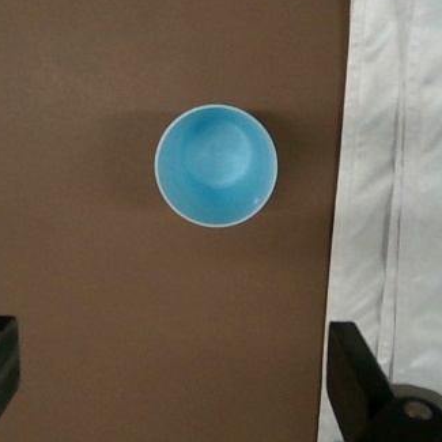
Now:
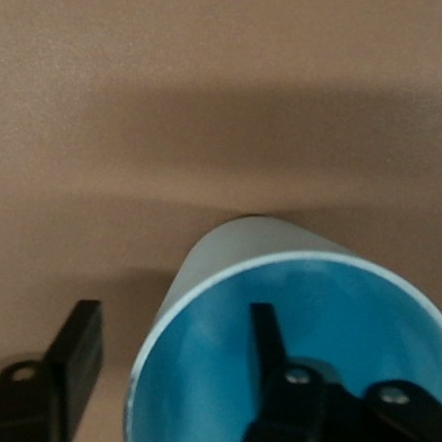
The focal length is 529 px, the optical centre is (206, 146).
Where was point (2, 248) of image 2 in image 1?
[99, 138]
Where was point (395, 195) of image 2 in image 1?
[282, 104]
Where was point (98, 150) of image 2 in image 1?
[141, 90]
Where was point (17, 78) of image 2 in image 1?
[103, 59]
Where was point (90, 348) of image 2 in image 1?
on the gripper
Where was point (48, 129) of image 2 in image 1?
[118, 82]
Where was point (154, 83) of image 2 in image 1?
[165, 58]
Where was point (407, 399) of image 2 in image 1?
on the gripper
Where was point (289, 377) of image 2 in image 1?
on the gripper
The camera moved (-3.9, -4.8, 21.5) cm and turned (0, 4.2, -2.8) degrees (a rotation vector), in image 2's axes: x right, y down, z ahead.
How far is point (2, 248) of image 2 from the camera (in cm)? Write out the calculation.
In image 1: (99, 138)
Lens distortion: small
With the camera's turn undone = (99, 138) rotated by (0, -4.2, 2.8) degrees = (59, 132)
Shift in y = 132 - 248 = -116 px
Pixels from centre = 132 - 146 = -14 px
Depth = (focal length × move down - pixels from centre × move ahead) / shift = (529 × (-4.8) - (-14) × 21.5) / (-116) = (-2539.2 - (-301)) / (-116) = -2238.2 / (-116) = 19.3 cm
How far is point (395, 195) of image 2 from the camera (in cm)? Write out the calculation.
In image 1: (282, 104)
Lens distortion: small
With the camera's turn undone = (282, 104) rotated by (0, -4.2, 2.8) degrees = (245, 107)
Shift in x = 245 - 395 = -150 px
Pixels from centre = 245 - 206 = 39 px
Depth = (focal length × move right - pixels from centre × move ahead) / shift = (529 × (-3.9) - 39 × 21.5) / (-150) = (-2063.1 - 838.5) / (-150) = -2901.6 / (-150) = 19.3 cm
